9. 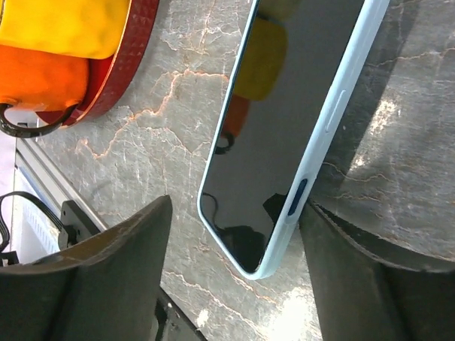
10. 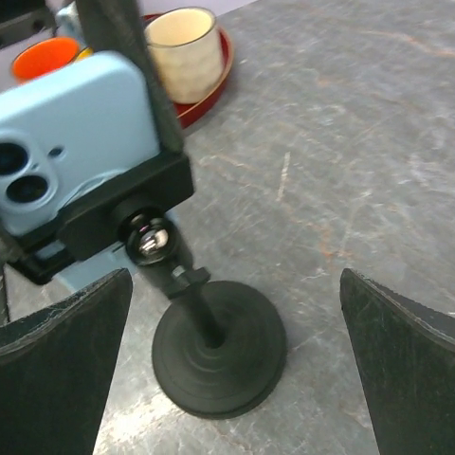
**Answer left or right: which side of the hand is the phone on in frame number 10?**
Left.

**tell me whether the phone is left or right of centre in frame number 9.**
Right.

